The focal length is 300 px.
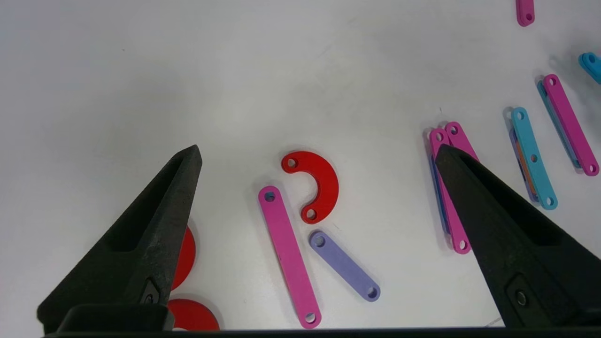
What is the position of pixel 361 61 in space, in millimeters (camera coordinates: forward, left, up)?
(311, -66, 108)

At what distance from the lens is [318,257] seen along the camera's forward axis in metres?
0.281

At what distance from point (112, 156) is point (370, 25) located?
0.916ft

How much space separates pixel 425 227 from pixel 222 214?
20.2 centimetres

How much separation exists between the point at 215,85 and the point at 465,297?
32.6 cm

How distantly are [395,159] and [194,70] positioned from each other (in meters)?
0.212

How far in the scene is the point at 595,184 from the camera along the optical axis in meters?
0.361

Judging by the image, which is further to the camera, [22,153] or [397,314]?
[397,314]

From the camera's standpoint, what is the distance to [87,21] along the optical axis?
0.260 metres

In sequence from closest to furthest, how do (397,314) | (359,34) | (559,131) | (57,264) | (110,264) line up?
(110,264) → (57,264) → (397,314) → (359,34) → (559,131)

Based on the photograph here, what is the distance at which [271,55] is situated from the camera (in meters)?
0.291

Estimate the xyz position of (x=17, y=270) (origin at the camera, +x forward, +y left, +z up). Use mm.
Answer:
(230, 215, -80)

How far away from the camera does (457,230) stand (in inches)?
11.97

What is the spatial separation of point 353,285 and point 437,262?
95 mm

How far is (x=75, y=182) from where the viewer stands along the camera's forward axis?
24.5 centimetres

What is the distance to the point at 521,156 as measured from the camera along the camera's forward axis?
336 mm

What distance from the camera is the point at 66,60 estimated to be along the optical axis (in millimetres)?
253

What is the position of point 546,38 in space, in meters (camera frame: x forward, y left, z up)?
(0.369, -0.306, 0.158)

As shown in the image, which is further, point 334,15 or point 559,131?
point 559,131

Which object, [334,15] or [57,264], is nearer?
[57,264]

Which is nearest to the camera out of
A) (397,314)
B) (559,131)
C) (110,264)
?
(110,264)

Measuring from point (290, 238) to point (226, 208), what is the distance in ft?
0.204

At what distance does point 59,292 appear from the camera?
0.064 m
